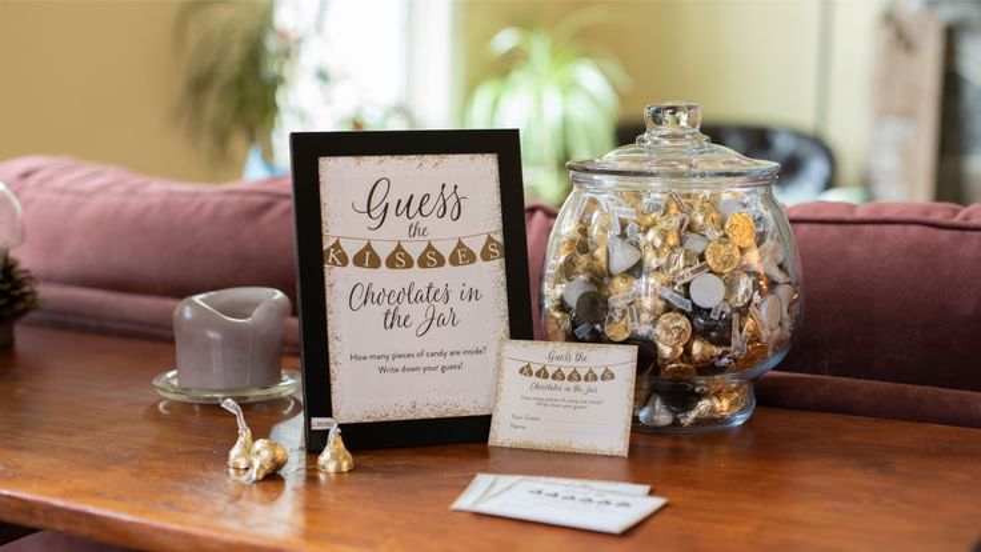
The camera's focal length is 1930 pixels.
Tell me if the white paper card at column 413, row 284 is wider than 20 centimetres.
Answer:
No
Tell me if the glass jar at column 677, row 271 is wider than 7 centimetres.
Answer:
Yes
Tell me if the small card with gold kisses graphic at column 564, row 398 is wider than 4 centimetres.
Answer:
Yes
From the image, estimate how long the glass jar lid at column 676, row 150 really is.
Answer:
Roughly 15 centimetres.
